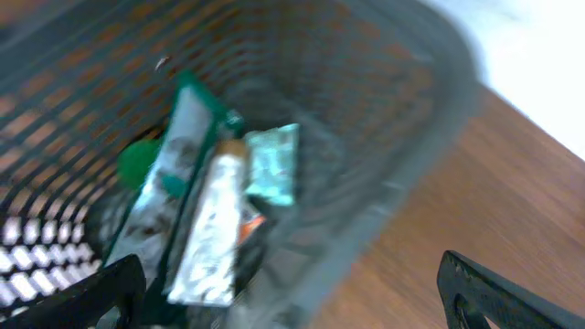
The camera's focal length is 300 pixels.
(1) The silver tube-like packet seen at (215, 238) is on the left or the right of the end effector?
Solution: left
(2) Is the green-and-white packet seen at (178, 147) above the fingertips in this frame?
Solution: yes
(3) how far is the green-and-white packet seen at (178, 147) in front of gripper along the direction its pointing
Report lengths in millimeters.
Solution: around 254 millimeters
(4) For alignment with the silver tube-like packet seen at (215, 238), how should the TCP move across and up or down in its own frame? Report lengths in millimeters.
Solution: left 97 millimeters, down 173 millimeters
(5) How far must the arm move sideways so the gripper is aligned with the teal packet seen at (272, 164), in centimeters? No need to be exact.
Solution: left 3 centimeters
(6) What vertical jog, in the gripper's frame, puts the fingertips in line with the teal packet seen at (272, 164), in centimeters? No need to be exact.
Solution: down 11 centimeters
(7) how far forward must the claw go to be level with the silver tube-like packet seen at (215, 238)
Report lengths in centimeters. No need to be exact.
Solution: around 22 centimeters
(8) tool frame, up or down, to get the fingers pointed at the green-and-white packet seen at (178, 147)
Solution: down
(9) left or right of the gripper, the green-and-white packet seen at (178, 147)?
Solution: left
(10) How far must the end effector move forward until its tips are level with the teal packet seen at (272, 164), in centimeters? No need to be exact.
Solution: around 31 centimeters
